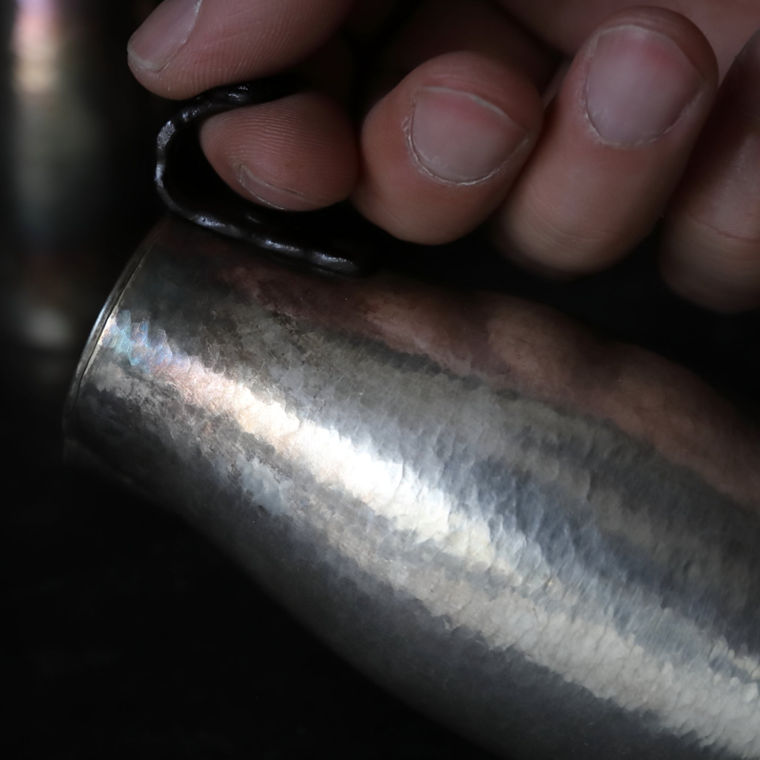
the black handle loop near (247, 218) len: 2.5 cm
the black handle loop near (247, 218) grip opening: 1.7 cm
